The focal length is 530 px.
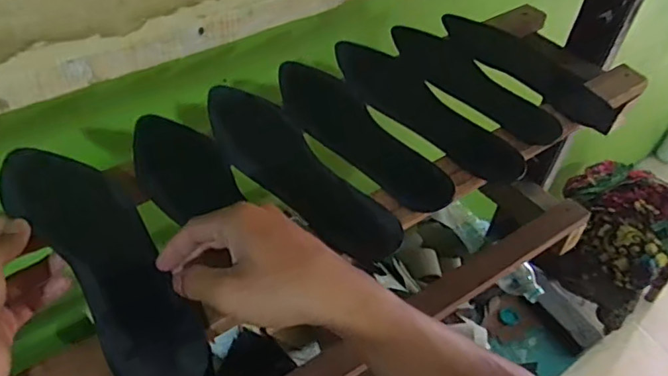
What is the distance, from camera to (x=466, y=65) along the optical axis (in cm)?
61.4

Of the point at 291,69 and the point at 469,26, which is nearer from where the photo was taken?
the point at 291,69

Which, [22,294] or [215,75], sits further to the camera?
[215,75]

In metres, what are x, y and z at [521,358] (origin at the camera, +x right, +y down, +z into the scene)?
(0.311, 0.282, 0.882)

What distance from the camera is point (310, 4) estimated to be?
253 millimetres

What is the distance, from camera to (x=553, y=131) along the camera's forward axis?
0.54m

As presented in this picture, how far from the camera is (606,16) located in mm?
634

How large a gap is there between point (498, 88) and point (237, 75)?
323 mm

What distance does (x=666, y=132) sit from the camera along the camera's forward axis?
6.359 ft

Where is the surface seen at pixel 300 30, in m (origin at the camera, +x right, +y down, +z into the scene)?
(-0.044, -0.209, 0.706)

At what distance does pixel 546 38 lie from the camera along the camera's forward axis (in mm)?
707

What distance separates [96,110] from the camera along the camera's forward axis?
60.6 cm

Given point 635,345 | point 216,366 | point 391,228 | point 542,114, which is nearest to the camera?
point 391,228

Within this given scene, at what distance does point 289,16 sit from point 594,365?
1606 millimetres

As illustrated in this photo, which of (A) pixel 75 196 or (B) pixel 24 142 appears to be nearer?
(A) pixel 75 196

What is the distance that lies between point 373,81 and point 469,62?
120 mm

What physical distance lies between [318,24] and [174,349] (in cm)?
51.0

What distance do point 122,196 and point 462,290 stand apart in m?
0.56

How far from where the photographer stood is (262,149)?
1.628 feet

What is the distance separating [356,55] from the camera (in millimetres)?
604

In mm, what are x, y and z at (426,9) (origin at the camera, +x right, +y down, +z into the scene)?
(132, -257, 767)

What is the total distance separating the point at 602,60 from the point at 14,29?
65.3cm

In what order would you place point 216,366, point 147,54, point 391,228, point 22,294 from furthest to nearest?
point 216,366 > point 391,228 > point 22,294 > point 147,54
